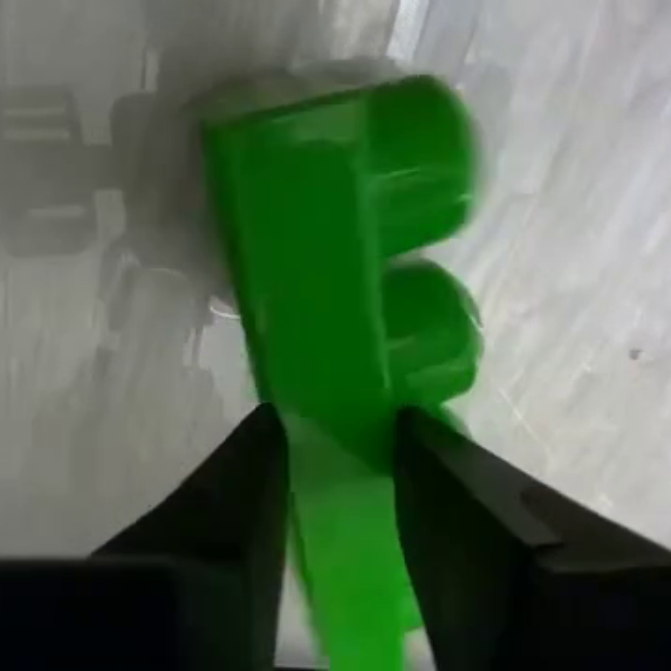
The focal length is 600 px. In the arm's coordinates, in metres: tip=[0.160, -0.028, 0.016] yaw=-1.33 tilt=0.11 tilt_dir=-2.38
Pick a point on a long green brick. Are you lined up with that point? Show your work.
Long green brick: at (336, 280)
Spot straight below the gripper: (330, 440)
Offset right in the picture ~ -0.001 m
Offset up in the picture ~ 0.033 m
Picture right, in the arm's axes = (cos(yaw), sin(yaw)) = (cos(-1.33), sin(-1.33)) = (0.238, -0.971)
Picture up, in the arm's axes = (-sin(yaw), cos(yaw)) = (0.971, 0.238)
Move = offset right * picture right + offset up * picture up = -0.001 * (0.238, -0.971) + 0.033 * (0.971, 0.238) = (0.032, 0.009) m
Target = tip + move = (0.160, -0.028) + (0.032, 0.009) = (0.192, -0.019) m
Distance to move = sqrt(0.032**2 + 0.009**2) = 0.033 m
Lined up (within 0.02 m)? 0.033 >= 0.02, so no
